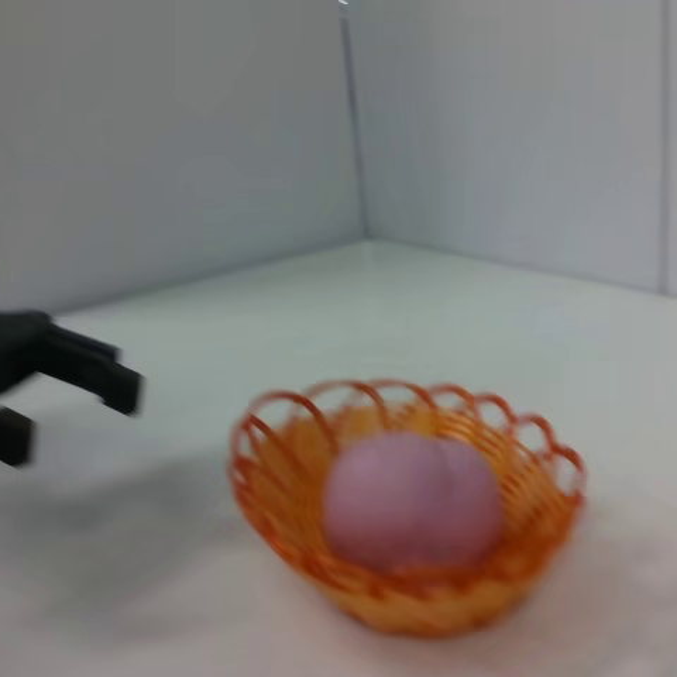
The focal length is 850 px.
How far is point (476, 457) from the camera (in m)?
0.319
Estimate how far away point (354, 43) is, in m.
0.889
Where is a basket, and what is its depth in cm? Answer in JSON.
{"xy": [279, 461], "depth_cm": 38.7}
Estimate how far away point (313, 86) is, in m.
0.892
